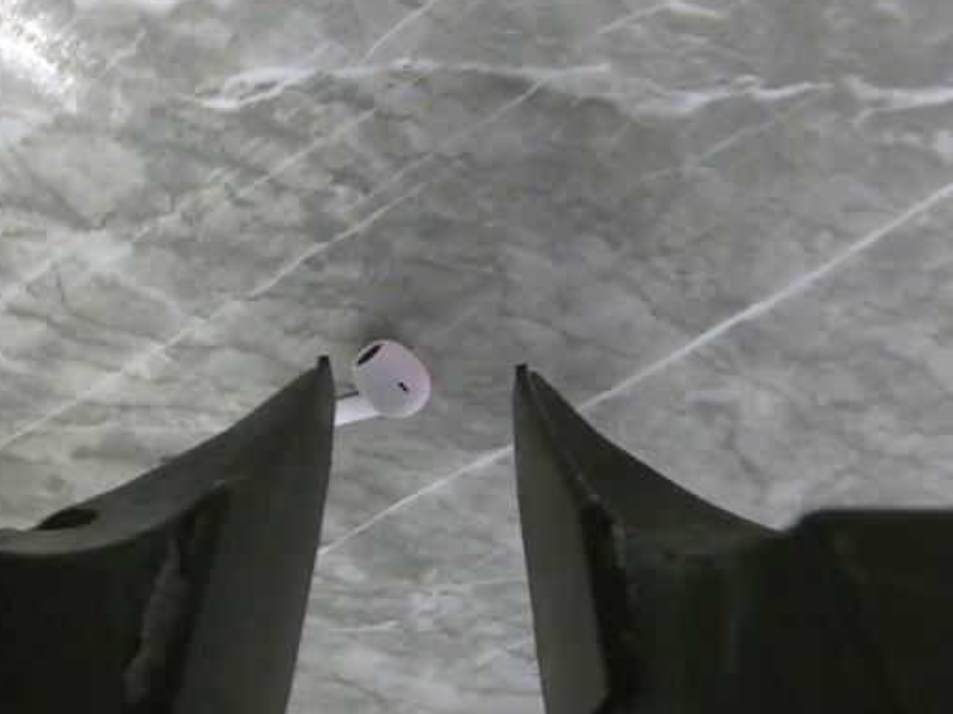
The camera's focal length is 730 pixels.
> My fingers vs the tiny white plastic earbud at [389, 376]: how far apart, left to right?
0.008 m to the left
